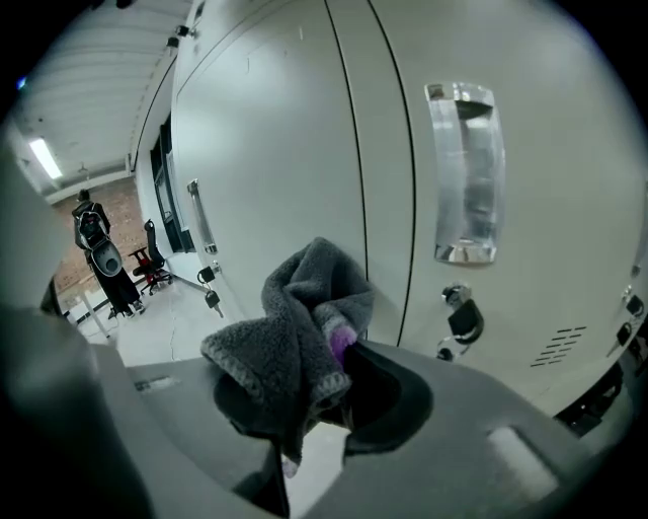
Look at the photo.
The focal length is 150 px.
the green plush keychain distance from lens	Not found.
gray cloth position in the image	(295, 325)
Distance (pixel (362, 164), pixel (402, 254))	5.8 cm.
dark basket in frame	No.
